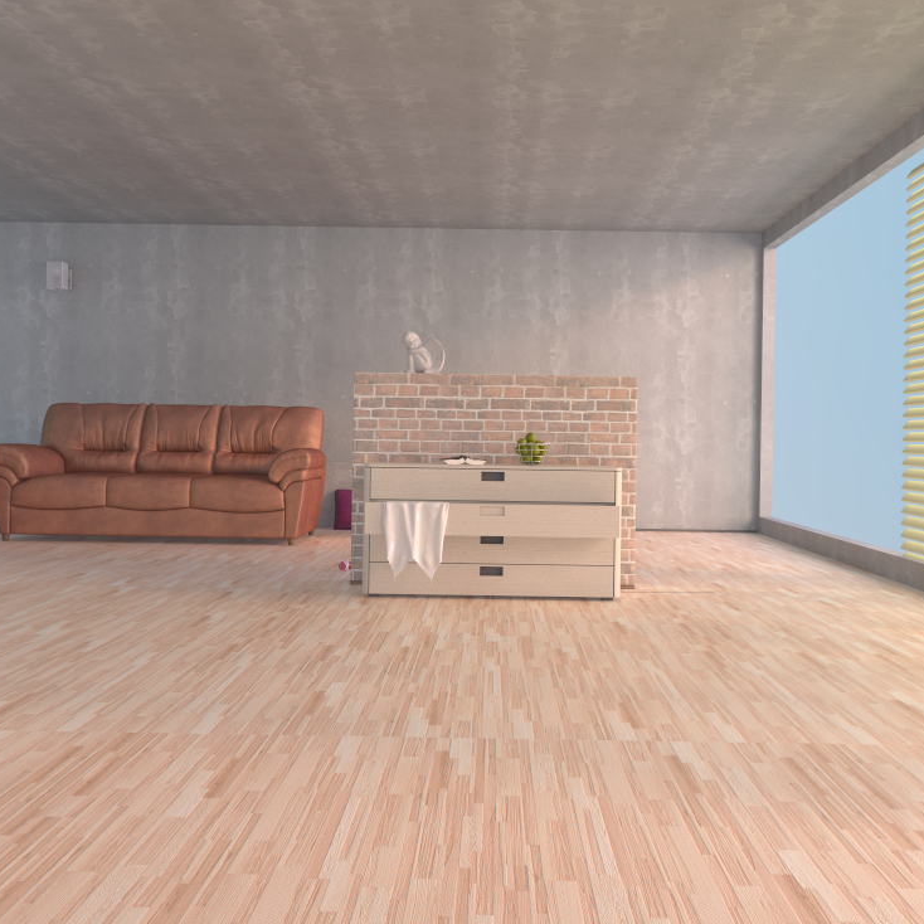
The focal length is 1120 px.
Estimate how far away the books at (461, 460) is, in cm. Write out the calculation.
Endpoints: (441, 460), (485, 460)
True size ≈ 20.8 cm
Size in the image = 485 − 441 = 44 px
Depth = focal length × true size / size in the image = 1120 × 20.8 / 44 = 529.5 cm
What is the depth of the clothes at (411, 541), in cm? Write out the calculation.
Endpoints: (431, 501), (431, 581)
True size ≈ 35.0 cm
Size in the image = 581 − 501 = 80 px
Depth = focal length × true size / size in the image = 1120 × 35.0 / 80 = 490.0 cm
